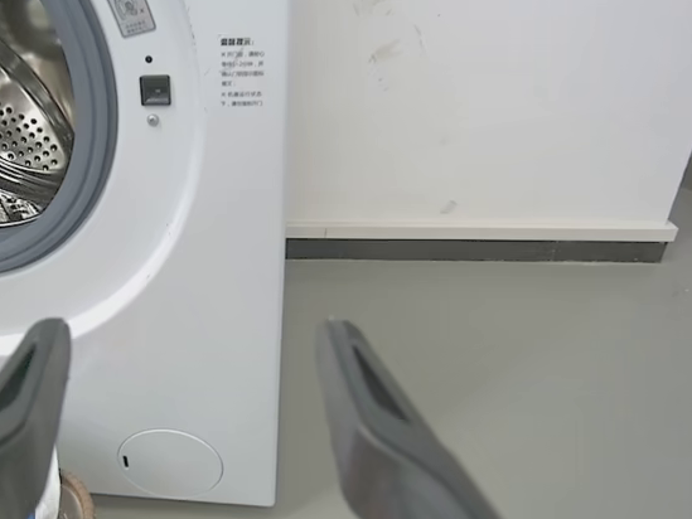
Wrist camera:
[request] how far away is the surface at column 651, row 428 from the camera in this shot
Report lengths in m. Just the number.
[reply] 0.887
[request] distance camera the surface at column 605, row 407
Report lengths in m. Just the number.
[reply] 0.913
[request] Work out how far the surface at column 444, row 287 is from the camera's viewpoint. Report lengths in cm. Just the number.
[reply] 113.8
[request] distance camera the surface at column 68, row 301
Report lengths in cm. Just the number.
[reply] 52.7
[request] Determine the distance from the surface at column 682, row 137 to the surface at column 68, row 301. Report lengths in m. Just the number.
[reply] 1.017
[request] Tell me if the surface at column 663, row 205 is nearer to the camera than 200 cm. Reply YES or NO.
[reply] YES.
